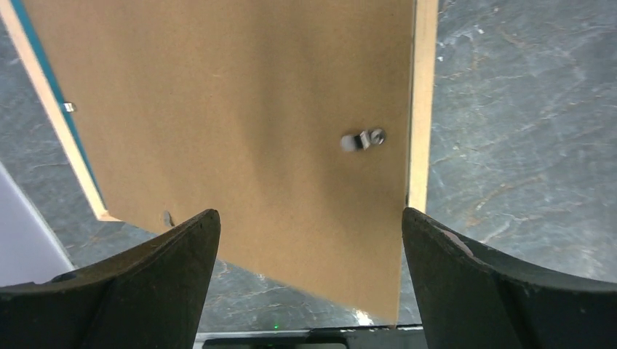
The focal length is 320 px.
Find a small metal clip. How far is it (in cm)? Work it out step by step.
Location: (371, 137)
Edges: (341, 145), (385, 134)
Size in the image = √((385 − 341)² + (145 − 134)²) = 45 px
Actual size ≈ 2.3 cm
Distance from the camera = focal length × actual size / size in the image = 320 × 2.3 / 45 = 16.4 cm
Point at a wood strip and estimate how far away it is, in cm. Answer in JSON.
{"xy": [28, 58], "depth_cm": 26.6}
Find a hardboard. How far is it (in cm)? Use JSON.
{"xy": [219, 89], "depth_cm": 18.6}
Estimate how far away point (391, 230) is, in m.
0.17
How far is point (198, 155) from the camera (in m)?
0.22
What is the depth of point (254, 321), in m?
0.40
